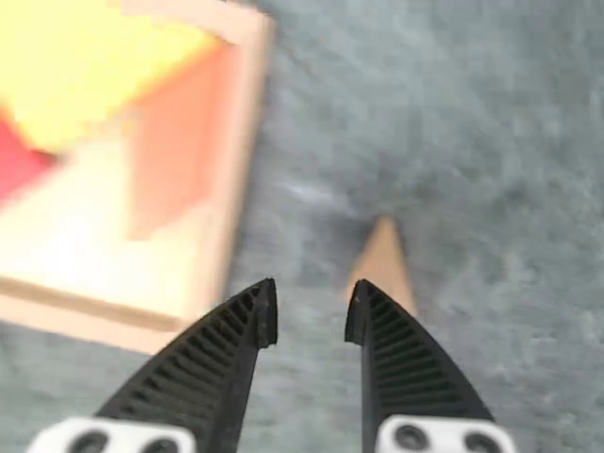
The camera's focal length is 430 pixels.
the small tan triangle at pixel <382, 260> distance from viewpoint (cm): 16.0
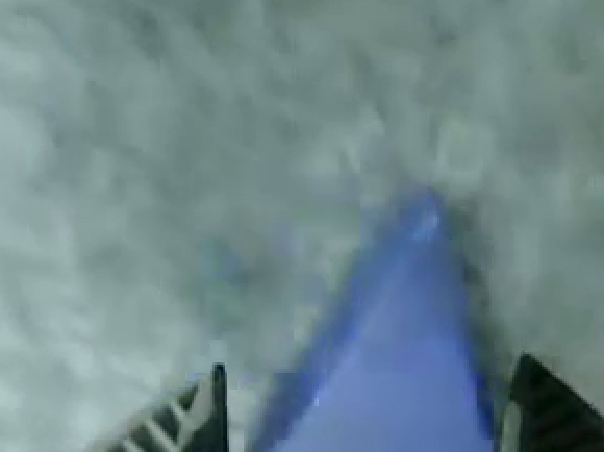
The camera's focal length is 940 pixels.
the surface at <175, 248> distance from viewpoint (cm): 12.1
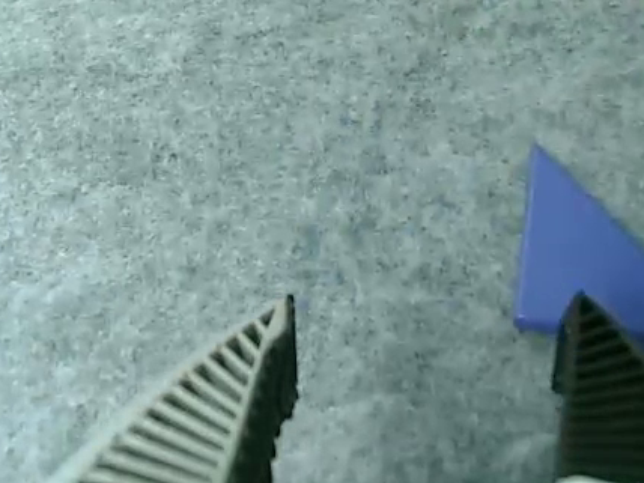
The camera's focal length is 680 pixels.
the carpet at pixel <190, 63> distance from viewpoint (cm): 19.1
